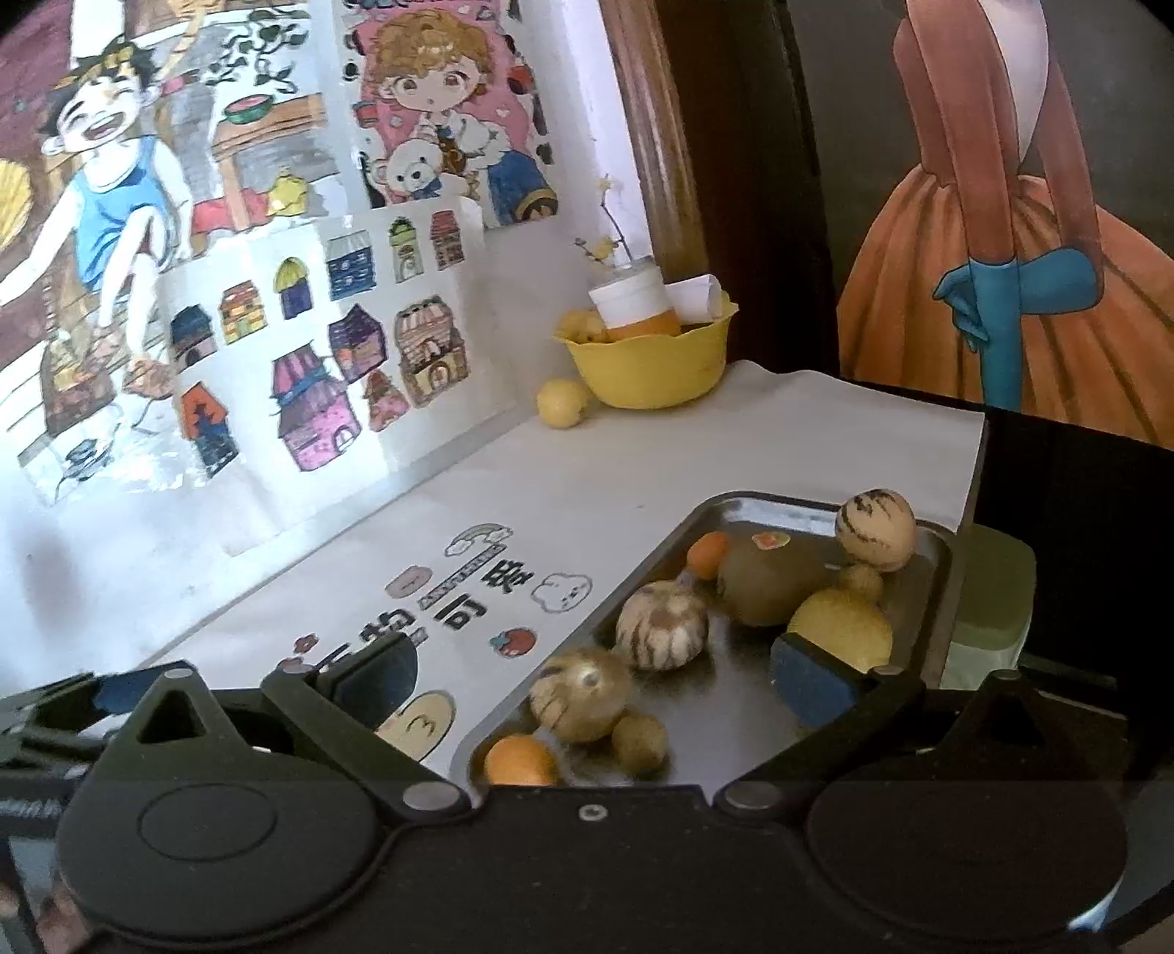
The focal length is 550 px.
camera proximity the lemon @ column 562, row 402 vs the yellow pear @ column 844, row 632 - The yellow pear.
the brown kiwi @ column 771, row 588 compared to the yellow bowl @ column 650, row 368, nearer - The brown kiwi.
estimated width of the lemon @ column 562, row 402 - 2.4 in.
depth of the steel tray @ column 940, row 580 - 11.3 in.
